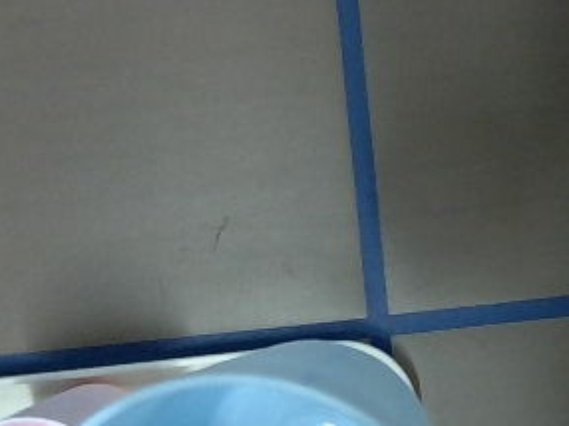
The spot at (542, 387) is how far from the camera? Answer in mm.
423 mm, roughly.

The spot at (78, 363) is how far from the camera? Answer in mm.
451 mm, roughly.

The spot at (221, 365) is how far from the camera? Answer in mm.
176 mm, roughly.

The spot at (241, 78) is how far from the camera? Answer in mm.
428 mm, roughly.

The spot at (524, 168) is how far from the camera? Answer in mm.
415 mm, roughly.

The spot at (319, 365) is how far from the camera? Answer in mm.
184 mm, roughly.

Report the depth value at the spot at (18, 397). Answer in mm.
It's 454 mm away.

